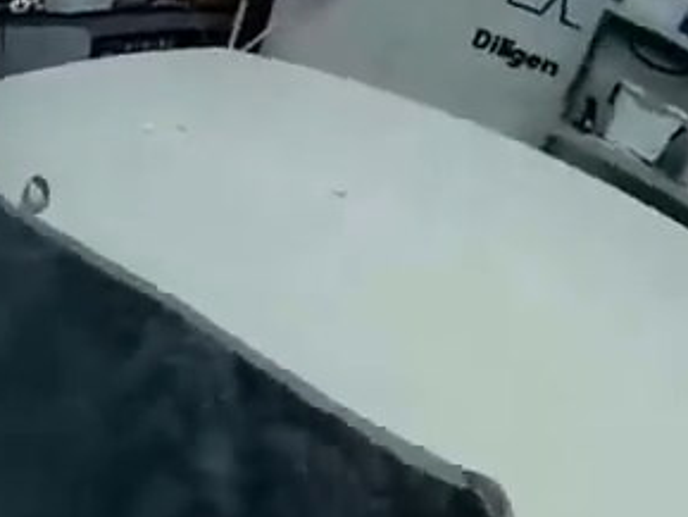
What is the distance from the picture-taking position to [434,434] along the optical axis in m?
0.216

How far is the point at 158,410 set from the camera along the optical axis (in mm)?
175

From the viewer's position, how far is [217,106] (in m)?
0.640

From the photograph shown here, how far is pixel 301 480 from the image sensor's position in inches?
6.27

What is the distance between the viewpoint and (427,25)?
2467 millimetres

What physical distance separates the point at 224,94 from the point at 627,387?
65.1 centimetres

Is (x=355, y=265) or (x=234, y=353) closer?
(x=234, y=353)

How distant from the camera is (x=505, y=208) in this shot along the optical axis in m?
0.524

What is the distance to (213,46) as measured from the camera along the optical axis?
2503mm

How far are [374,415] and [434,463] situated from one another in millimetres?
45

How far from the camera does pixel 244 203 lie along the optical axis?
0.389m

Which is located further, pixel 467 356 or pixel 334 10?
pixel 334 10

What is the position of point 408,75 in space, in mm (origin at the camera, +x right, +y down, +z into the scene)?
(297, -1008, 2607)

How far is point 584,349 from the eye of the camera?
1.014ft

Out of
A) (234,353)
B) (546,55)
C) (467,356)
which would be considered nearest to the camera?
(234,353)

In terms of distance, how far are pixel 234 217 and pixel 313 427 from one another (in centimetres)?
21.6

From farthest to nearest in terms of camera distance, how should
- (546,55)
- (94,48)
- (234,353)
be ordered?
(546,55) → (94,48) → (234,353)

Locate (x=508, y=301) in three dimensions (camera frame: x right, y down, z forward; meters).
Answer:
(0.115, 0.029, 0.341)

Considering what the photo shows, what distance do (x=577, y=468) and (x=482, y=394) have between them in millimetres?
63

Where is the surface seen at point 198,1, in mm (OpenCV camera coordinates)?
(-848, -1413, 2411)

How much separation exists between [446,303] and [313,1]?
272.8cm

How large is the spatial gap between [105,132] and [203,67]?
444mm
